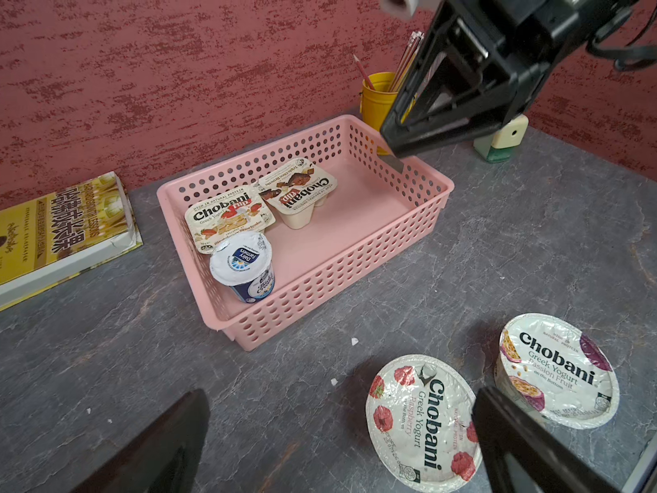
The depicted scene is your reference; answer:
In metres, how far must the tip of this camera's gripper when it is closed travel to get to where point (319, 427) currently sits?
0.22

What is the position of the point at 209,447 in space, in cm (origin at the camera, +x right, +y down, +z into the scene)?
(-11.4, 18.2, 27.5)

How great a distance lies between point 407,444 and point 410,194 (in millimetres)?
323

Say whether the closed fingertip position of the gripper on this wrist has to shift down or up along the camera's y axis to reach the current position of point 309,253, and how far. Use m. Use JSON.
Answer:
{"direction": "up", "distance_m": 0.040}

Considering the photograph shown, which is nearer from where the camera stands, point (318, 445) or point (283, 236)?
point (318, 445)

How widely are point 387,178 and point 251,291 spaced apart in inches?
11.34

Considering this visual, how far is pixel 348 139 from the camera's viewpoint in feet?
1.71

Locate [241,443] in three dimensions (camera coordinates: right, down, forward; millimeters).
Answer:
(-84, 179, 275)

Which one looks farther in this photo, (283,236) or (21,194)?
(21,194)

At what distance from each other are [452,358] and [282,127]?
57.4cm

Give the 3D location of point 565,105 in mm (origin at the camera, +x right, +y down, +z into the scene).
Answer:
(524, -292, 582)

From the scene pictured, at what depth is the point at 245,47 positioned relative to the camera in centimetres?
52.4

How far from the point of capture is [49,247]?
0.41 meters

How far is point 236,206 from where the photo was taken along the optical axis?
0.42 metres

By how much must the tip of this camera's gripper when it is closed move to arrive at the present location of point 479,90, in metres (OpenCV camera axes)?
(0.084, -0.135, 0.062)

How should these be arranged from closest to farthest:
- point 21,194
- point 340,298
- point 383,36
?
point 340,298 < point 21,194 < point 383,36

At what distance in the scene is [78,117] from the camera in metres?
0.46

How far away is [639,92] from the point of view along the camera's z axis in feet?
1.57

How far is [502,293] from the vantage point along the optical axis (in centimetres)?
35.2

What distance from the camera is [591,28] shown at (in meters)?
0.15

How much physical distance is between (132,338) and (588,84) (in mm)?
895

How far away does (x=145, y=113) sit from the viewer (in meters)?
0.51

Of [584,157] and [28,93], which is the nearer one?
[28,93]

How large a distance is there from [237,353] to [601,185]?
0.64 meters

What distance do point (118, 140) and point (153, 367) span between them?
394mm

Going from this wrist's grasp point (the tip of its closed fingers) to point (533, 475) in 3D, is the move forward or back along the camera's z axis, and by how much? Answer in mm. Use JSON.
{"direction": "back", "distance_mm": 30}

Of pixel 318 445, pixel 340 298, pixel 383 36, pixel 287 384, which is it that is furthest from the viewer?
pixel 383 36
